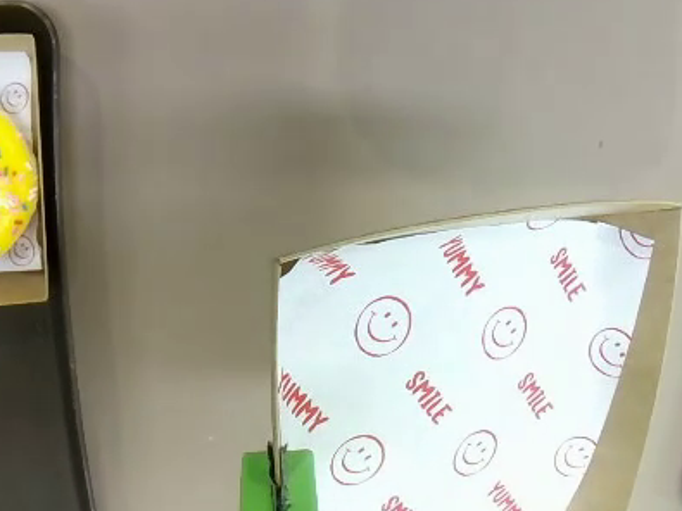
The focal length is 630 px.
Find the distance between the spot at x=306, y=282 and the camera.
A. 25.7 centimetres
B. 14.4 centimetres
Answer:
B
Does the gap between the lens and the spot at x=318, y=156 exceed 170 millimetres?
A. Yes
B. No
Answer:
A
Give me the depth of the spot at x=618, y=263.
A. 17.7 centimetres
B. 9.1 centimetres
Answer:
A
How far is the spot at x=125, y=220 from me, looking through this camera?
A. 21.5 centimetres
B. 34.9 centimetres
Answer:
B
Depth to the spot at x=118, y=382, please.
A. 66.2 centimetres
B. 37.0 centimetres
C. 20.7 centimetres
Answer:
B
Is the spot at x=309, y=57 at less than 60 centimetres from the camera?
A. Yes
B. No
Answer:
A
